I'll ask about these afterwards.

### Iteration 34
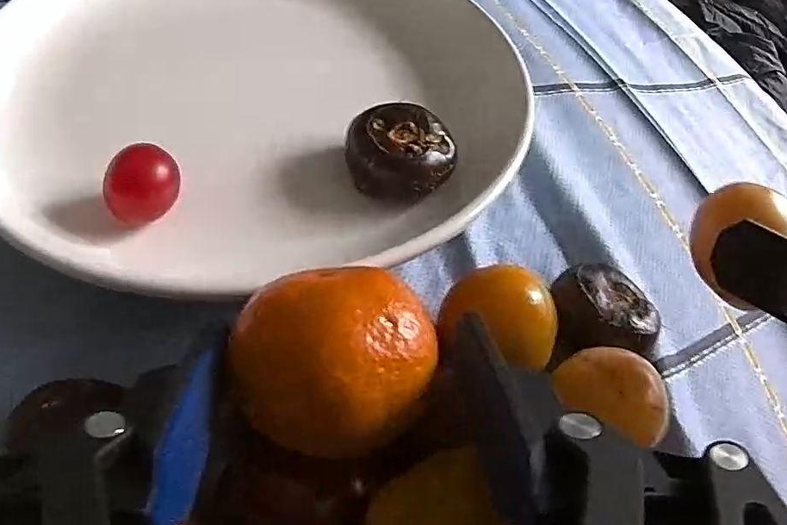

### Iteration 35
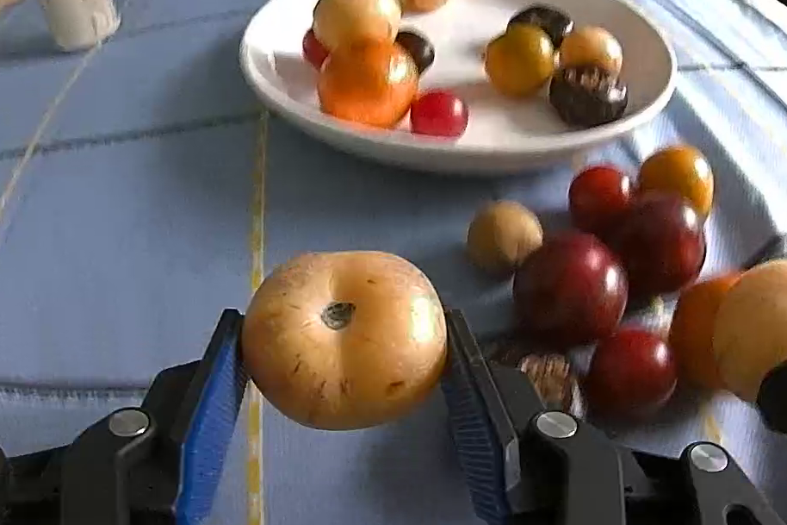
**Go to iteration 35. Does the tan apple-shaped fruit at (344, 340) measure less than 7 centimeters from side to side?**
Yes

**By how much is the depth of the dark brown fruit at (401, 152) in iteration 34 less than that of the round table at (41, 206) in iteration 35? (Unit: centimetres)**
7.0 centimeters

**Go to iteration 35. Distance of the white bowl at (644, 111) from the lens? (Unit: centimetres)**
21.1 centimeters

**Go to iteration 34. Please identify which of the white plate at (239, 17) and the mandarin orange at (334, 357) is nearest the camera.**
The mandarin orange

